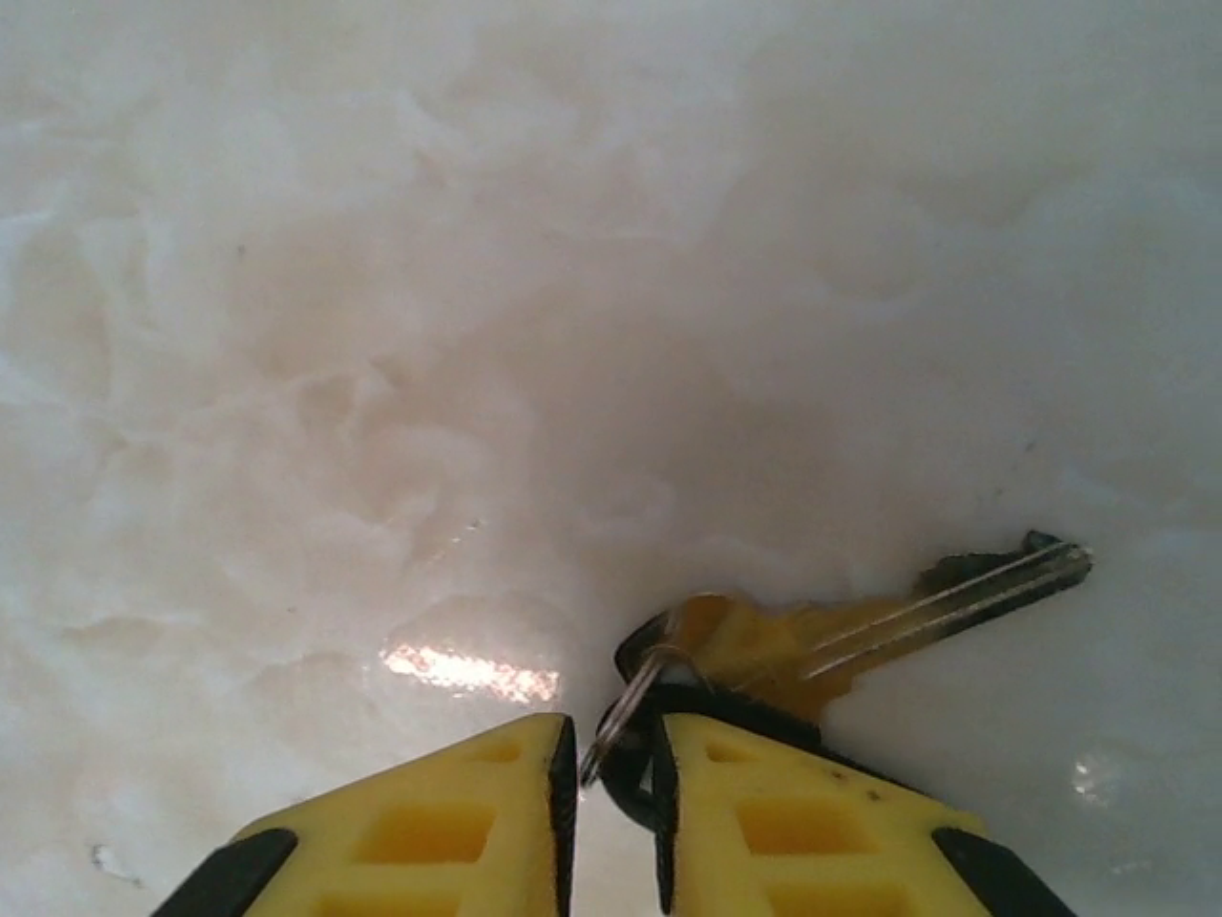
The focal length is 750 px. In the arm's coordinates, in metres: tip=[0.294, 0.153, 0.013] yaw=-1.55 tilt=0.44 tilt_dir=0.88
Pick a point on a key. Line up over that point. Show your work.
Key: at (842, 631)
Spot straight below the gripper: (625, 736)
Error right in the image ≈ 0.026 m
Error up in the image ≈ 0.017 m
Image right, in the arm's axes = (cos(yaw), sin(yaw)) = (cos(-1.55), sin(-1.55)) = (0.021, -1.000)
Image up, in the arm's axes = (-sin(yaw), cos(yaw)) = (1.000, 0.021)
Move = error right × image right + error up × image up = 0.026 × (0.021, -1.000) + 0.017 × (1.000, 0.021) = (0.018, -0.026) m
New position = tip + move = (0.294, 0.153) + (0.018, -0.026) = (0.312, 0.127) m
Distance to move = √(0.018² + (-0.026)²) = 0.032 m
Lined up to begin with (within 0.02 m)? 0.032 ≥ 0.02, so no
